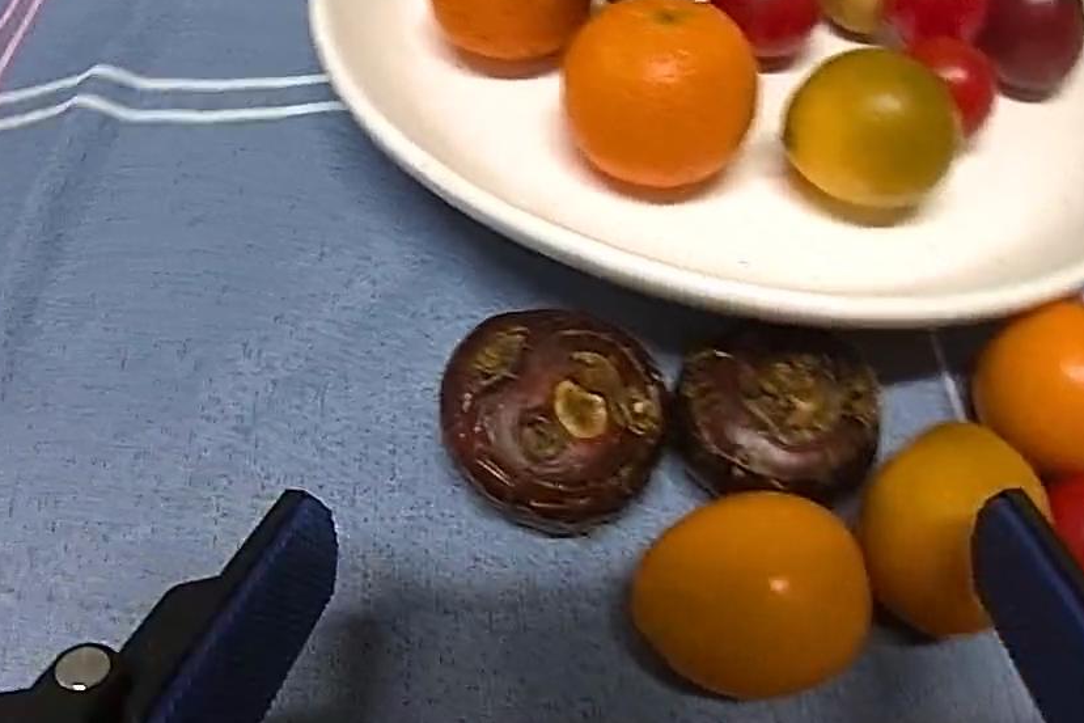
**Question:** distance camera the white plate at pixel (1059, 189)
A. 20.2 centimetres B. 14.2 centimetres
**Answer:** A. 20.2 centimetres

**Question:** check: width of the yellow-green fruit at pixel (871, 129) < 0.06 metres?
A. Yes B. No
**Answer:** A. Yes

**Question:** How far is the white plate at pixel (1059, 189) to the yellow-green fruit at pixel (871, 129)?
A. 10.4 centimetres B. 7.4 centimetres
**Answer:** B. 7.4 centimetres

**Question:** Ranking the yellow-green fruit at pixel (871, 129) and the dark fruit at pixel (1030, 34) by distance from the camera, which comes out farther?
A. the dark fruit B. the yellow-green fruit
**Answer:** A. the dark fruit

